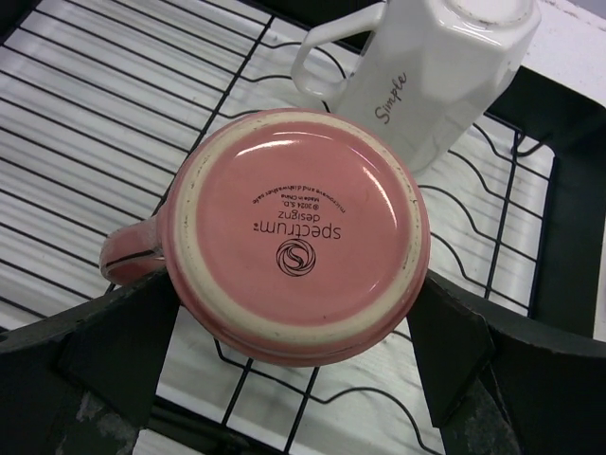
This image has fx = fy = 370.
The way the pink mug near (289, 232) must go, vertically in the frame, to land at the white mug near (438, 59) is up.
In image terms, to be aligned with the gripper, the white mug near (438, 59) must travel to the left.
Pushing the pink mug near (289, 232) to the white mug near (438, 59) moves it, in depth from the camera, farther
